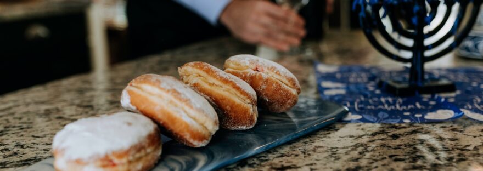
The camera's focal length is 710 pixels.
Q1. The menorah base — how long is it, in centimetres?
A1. 9.5 centimetres

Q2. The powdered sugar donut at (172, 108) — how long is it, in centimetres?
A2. 8.6 centimetres

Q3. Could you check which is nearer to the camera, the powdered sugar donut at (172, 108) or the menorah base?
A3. the powdered sugar donut

